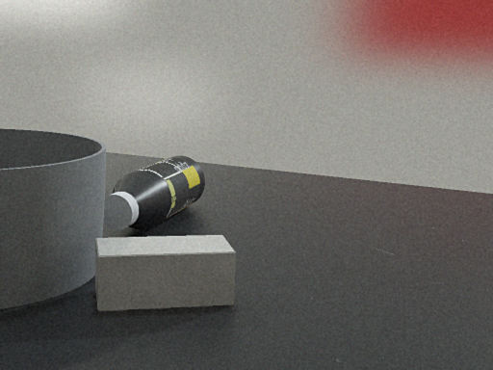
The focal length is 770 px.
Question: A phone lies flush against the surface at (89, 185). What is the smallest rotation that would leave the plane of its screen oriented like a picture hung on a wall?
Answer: 1°

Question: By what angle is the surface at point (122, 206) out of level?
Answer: 89°

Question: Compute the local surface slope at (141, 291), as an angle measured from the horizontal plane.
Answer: 90°

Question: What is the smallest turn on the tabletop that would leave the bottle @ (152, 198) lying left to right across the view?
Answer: 74°

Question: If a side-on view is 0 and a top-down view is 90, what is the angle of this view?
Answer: 11°

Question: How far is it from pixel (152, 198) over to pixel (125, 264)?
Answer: 18 centimeters

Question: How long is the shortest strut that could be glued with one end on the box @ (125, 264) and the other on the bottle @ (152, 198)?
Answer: 11 centimeters

